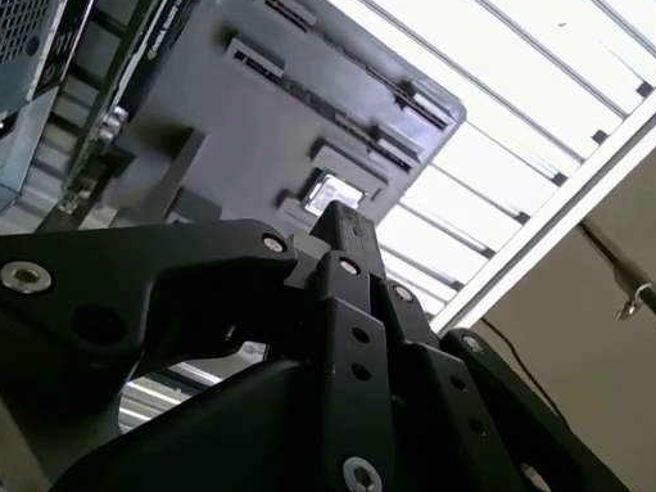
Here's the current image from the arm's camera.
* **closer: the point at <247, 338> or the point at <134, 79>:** the point at <247, 338>
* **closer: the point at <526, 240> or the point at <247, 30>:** the point at <247, 30>
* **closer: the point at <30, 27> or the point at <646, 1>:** the point at <30, 27>
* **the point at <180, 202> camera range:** 35.4 cm
